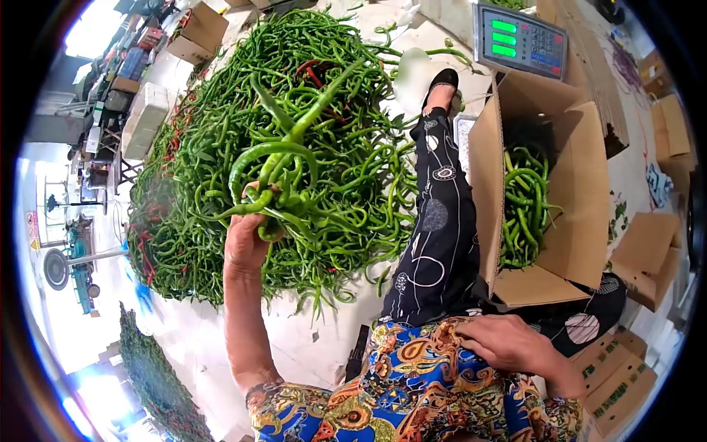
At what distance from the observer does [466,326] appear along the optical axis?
0.903ft

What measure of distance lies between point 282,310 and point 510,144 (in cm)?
93.5

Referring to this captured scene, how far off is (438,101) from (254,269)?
59.3 centimetres

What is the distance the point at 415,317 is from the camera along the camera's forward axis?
38.2cm

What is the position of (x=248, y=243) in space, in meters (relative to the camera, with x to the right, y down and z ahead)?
(-0.152, 0.028, 0.281)

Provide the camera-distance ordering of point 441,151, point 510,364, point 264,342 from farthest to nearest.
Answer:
point 441,151
point 264,342
point 510,364

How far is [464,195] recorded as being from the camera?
1.037ft

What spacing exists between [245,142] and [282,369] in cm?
98.3

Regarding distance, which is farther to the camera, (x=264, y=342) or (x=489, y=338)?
(x=264, y=342)

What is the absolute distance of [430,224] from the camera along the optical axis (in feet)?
1.124

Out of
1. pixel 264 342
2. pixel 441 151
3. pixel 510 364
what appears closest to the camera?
pixel 510 364

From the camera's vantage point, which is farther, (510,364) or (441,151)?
(441,151)

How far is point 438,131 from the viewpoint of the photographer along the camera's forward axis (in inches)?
16.70

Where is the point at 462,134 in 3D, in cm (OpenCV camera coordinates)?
(28.3, -24.7, 54.3)

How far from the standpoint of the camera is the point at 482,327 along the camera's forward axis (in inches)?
9.85

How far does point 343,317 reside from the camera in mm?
761

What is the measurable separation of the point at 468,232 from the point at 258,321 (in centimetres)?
38.0

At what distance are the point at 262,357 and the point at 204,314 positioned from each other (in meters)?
0.968

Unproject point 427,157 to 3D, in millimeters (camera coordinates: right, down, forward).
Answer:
(124, -121, 389)

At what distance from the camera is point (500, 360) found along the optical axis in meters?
0.211

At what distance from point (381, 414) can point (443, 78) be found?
31.31 inches

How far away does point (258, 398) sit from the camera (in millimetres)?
220
